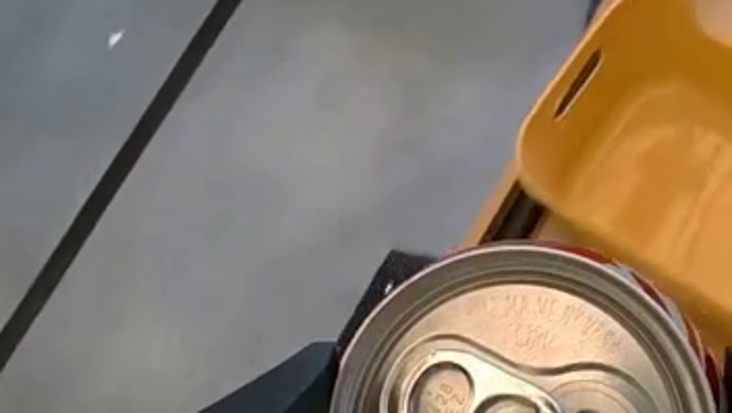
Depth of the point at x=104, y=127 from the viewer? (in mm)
Estimated at 1832 millimeters.
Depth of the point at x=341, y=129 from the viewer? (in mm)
Estimated at 1551 millimeters.
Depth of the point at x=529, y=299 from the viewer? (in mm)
Estimated at 91 millimeters.
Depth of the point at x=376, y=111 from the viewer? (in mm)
Estimated at 1534 millimeters.
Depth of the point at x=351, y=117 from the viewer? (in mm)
Estimated at 1553 millimeters.
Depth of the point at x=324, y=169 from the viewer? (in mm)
Estimated at 1528 millimeters.
